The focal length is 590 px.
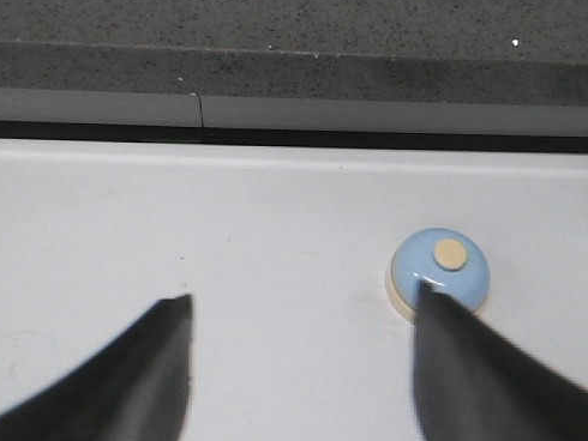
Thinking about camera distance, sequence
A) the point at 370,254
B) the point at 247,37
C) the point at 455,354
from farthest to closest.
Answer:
the point at 370,254 → the point at 247,37 → the point at 455,354

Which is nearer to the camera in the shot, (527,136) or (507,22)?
(507,22)

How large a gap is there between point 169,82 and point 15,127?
0.143 meters

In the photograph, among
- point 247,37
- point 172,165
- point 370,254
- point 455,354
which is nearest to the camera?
point 455,354

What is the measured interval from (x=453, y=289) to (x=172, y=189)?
0.204 meters

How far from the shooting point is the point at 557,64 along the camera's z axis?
362mm

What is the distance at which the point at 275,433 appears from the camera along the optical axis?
33.2 cm

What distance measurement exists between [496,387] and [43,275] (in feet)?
1.146

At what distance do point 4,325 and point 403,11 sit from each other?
1.050 feet

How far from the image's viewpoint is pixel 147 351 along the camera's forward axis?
3.78 inches

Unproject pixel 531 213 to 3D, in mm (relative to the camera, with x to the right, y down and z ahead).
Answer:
(167, -5, 416)

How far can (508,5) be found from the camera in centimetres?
39.2

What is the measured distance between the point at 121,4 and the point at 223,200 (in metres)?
0.146

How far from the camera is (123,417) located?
84mm

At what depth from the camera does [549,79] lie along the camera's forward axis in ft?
1.221

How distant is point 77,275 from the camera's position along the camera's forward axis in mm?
381

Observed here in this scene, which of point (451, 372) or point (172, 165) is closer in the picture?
point (451, 372)

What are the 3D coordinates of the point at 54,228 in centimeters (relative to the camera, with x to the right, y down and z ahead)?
(-16.0, 0.5, 39.9)

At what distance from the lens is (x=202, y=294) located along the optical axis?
1.235 ft

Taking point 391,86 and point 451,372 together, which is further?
point 391,86

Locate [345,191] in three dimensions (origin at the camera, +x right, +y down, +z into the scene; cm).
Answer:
(3.7, -2.1, 42.3)

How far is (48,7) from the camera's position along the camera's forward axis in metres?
0.378

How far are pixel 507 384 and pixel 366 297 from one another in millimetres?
296
